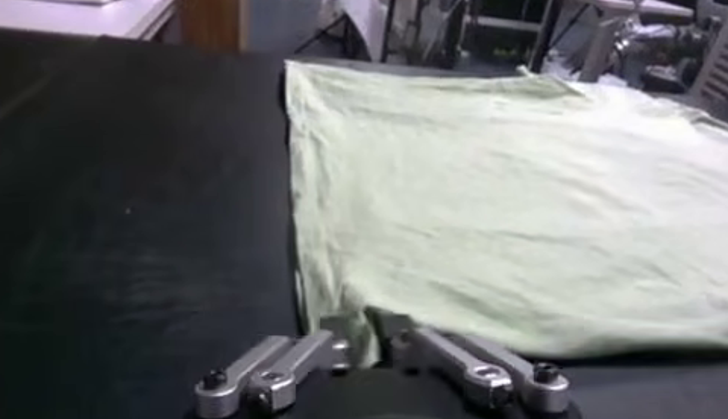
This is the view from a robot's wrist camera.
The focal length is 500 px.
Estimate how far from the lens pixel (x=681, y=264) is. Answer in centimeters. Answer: The depth is 35.5 centimeters.
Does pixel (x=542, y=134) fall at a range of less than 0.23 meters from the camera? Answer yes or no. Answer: No.
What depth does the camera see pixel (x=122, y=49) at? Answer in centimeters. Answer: Estimated at 56.2 centimeters.
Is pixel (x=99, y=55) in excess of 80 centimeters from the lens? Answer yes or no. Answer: No.
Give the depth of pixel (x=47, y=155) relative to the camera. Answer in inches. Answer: Somewhere near 13.9 inches.
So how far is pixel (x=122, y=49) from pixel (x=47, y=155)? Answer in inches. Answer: Looks like 10.3 inches.
